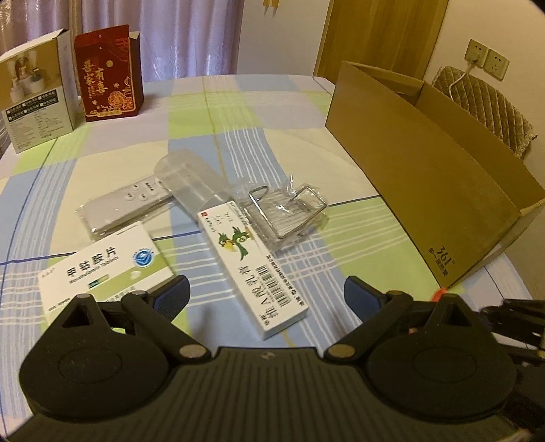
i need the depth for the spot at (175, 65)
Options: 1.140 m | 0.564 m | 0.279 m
1.140 m
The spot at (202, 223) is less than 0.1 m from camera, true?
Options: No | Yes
No
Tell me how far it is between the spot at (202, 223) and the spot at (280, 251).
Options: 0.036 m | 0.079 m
0.079 m
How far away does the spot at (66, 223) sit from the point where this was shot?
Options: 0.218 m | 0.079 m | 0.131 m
0.218 m
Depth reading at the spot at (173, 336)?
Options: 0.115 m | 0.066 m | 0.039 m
0.066 m
